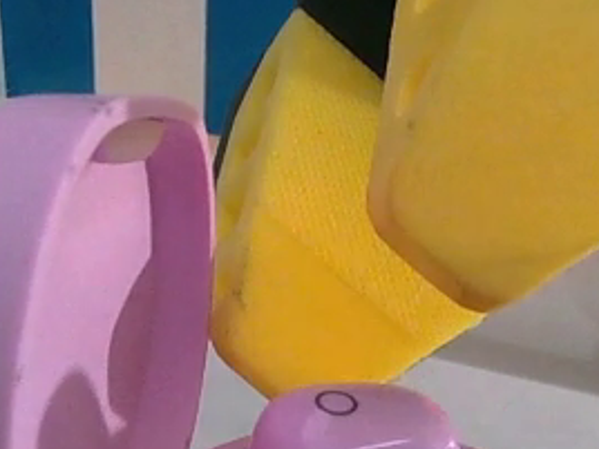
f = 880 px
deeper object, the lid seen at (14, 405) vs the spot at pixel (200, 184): The spot at pixel (200, 184)
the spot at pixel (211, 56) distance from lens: 77.8 centimetres
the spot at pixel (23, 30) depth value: 83.9 centimetres
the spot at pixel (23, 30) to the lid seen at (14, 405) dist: 84.6 centimetres
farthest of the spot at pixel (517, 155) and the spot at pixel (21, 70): The spot at pixel (21, 70)
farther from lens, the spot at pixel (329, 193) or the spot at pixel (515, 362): The spot at pixel (515, 362)
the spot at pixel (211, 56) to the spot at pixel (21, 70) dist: 20.2 centimetres
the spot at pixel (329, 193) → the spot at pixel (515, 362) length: 68.4 centimetres
